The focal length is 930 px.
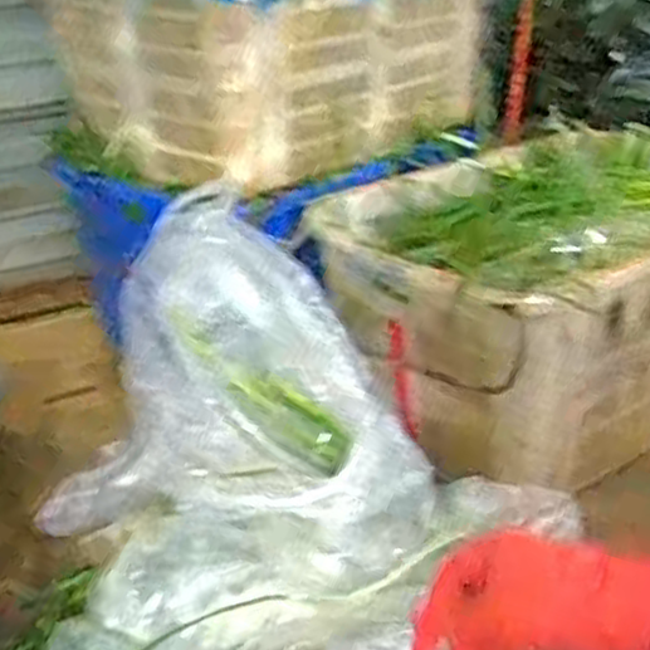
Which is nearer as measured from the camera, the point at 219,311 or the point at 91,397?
the point at 219,311

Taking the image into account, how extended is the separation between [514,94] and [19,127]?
0.883 metres

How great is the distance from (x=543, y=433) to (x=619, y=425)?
12.1 centimetres

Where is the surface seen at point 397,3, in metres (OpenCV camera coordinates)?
(0.104, -0.457, 1.317)

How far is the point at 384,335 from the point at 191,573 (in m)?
0.385

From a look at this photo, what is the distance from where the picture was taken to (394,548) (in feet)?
3.343

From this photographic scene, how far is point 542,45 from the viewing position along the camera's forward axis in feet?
5.456

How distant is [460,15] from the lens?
1.427 meters

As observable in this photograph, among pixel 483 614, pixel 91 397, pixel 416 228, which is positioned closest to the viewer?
pixel 483 614

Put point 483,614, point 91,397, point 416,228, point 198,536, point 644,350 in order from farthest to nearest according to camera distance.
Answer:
point 91,397
point 416,228
point 644,350
point 198,536
point 483,614

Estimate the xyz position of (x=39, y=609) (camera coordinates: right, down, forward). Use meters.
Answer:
(-0.314, 0.315, 1.058)

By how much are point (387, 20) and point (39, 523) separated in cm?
81.7

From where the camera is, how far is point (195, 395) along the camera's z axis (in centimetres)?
110.8

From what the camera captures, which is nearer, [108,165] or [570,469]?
[570,469]

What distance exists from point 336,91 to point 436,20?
0.226 metres

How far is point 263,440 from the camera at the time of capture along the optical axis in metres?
1.117

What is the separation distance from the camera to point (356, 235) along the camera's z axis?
3.963 ft

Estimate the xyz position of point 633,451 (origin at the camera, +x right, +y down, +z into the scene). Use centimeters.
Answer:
(41.3, 17.0, 121.5)

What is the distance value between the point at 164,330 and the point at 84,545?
25.7 cm

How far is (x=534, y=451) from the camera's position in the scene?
1142 millimetres

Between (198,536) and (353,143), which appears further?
(353,143)

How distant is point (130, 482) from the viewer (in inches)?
44.70

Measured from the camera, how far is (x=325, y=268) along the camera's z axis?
3.961 feet
